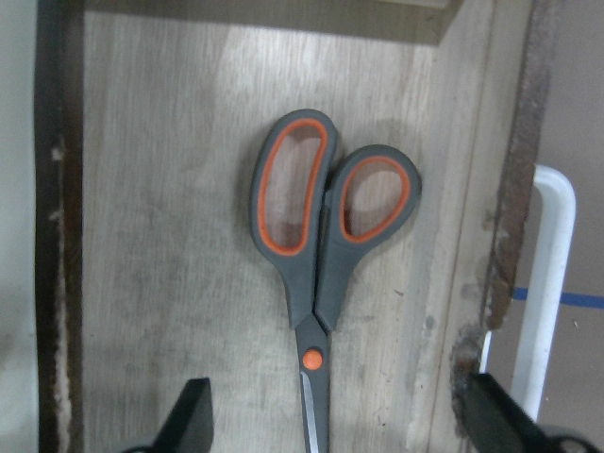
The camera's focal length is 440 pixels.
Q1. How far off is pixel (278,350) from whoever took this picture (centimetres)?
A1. Depth: 22.3 cm.

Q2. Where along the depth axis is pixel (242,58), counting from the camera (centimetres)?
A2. Somewhere near 20.4 cm.

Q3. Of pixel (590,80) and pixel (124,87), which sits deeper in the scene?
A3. The farther one is pixel (590,80).

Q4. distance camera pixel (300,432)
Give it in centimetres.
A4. That's 22.9 cm.

